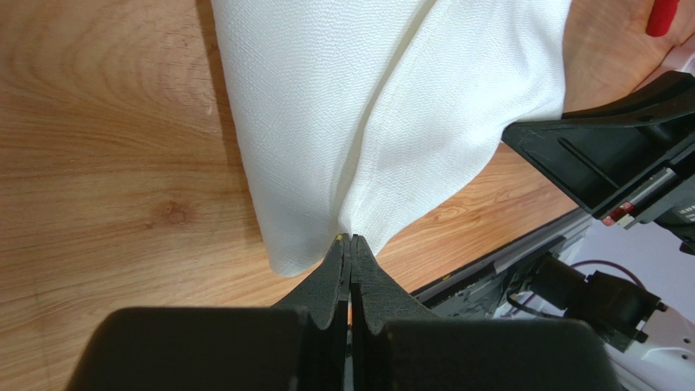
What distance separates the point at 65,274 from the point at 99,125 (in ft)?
0.167

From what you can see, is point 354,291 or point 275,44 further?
point 275,44

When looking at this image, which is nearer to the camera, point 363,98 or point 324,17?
point 324,17

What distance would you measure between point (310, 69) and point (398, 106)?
0.166 feet

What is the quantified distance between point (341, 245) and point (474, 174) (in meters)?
0.121

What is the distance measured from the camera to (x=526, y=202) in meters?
0.387

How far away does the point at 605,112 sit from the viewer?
0.234 m

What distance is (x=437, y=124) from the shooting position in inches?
7.23

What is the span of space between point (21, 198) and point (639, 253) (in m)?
0.916

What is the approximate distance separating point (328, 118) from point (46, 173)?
92 millimetres

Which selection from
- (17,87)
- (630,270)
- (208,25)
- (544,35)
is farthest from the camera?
(630,270)

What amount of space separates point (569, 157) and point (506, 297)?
31.6 cm

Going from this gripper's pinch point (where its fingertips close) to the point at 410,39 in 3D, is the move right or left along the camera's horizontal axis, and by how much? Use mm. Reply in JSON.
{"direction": "right", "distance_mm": 26}

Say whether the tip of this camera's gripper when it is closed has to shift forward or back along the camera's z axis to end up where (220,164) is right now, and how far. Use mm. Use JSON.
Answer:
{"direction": "back", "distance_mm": 20}

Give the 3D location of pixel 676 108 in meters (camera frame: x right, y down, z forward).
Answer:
(0.192, -0.054, 0.207)

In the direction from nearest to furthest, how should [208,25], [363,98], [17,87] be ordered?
[17,87] → [208,25] → [363,98]

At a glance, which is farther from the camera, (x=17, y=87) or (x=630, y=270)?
(x=630, y=270)

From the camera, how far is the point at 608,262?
2.411 ft

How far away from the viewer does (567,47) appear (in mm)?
271

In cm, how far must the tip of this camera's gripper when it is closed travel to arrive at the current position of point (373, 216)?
2.7

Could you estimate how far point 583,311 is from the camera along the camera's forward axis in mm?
458

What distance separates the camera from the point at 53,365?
0.124 meters

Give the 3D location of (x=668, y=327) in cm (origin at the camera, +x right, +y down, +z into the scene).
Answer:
(37.2, 15.2, 41.1)

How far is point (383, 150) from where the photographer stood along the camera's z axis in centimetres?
16.6

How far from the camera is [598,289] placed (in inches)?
18.35

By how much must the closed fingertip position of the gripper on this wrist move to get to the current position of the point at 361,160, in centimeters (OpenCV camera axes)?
(0.5, -3.6, 1.1)

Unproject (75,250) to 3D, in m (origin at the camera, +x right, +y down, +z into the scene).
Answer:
(-0.088, 0.016, 0.110)
